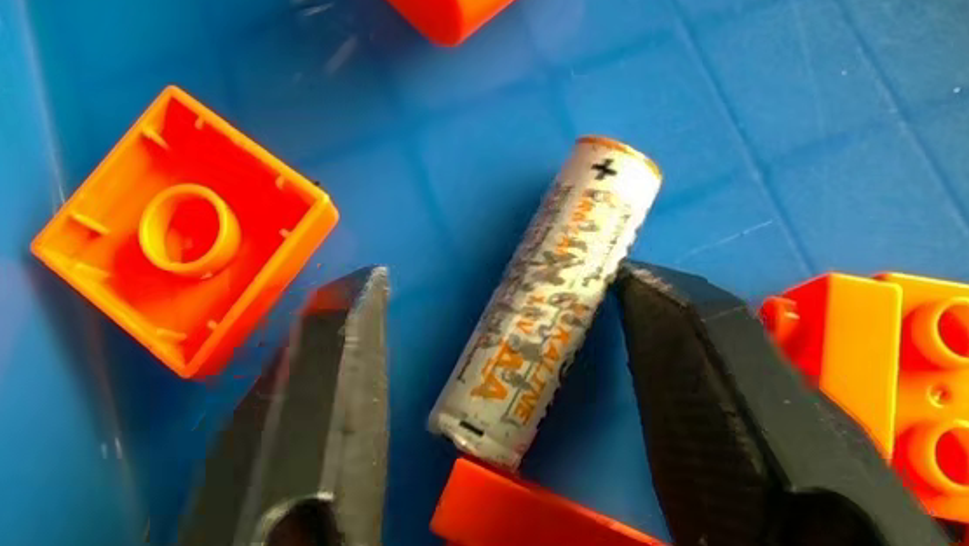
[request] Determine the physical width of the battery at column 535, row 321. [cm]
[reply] 1.3
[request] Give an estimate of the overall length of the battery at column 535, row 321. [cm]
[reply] 4.8
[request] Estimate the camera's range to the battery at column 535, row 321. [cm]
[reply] 9.3
